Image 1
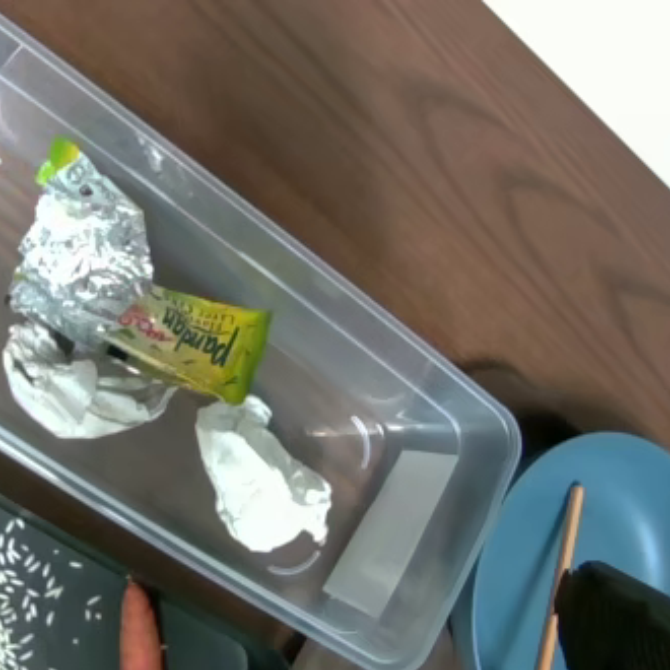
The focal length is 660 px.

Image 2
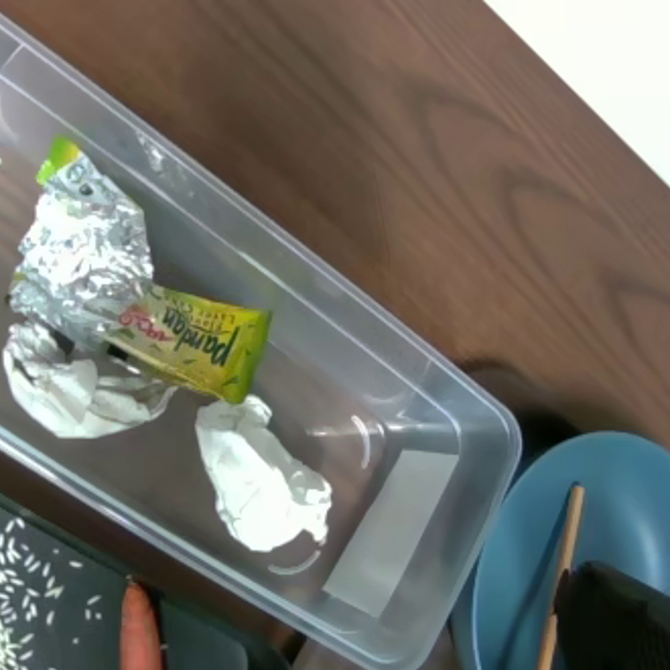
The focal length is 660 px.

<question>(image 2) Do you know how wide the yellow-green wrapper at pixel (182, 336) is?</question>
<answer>Roughly 7 cm.</answer>
